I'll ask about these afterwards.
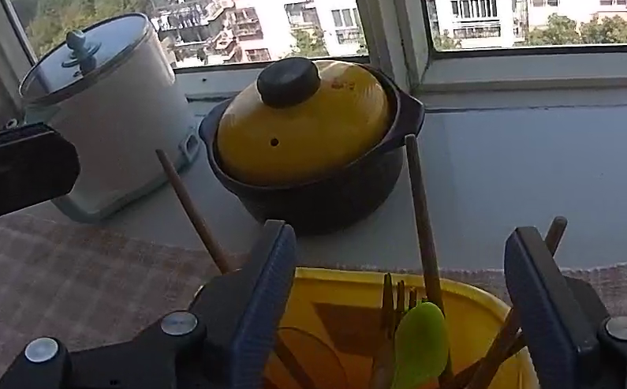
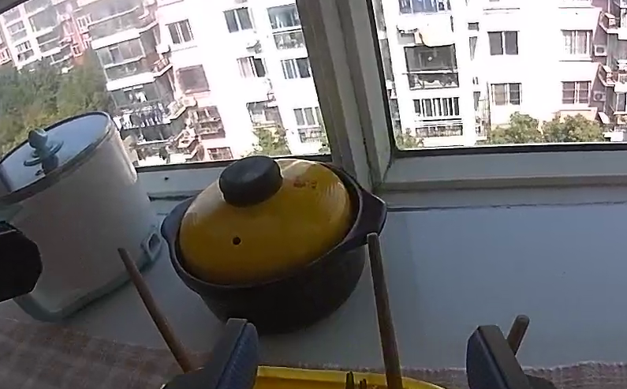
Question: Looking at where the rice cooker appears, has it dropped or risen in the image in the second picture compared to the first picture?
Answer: dropped

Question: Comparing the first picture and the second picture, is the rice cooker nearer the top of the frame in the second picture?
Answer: no

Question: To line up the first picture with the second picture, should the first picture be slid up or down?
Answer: down

